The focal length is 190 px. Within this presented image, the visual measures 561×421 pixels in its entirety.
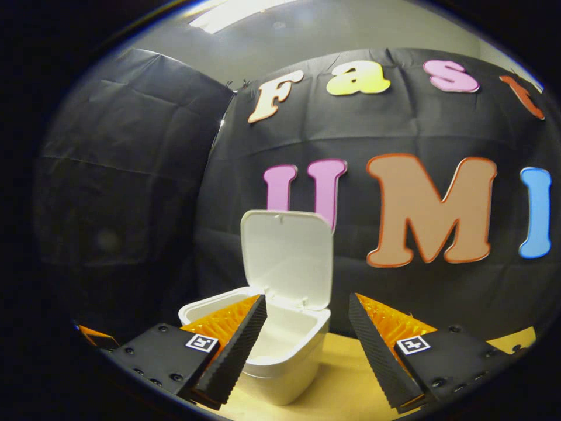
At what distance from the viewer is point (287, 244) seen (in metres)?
0.308

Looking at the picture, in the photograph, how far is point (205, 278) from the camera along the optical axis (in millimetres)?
834

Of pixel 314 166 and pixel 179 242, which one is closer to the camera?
pixel 314 166

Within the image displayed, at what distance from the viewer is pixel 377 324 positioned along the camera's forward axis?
3.24 inches

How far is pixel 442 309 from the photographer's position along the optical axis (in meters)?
0.294

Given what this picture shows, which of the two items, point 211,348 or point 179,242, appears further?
point 179,242

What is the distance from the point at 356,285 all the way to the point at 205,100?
128.9 centimetres

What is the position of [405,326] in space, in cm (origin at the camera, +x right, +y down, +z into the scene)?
(6.9, 7.3, 7.2)

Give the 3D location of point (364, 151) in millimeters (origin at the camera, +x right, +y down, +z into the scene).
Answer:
(224, -191, 475)

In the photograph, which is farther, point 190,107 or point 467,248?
point 190,107

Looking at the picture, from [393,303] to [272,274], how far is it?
34.2 centimetres

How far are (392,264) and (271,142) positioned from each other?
24.41 inches

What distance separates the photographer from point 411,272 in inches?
14.42

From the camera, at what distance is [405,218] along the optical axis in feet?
1.252

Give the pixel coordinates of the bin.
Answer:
[272, 351]

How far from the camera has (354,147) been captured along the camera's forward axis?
1.628 feet

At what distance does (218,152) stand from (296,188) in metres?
0.584

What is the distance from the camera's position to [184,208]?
33.81 inches
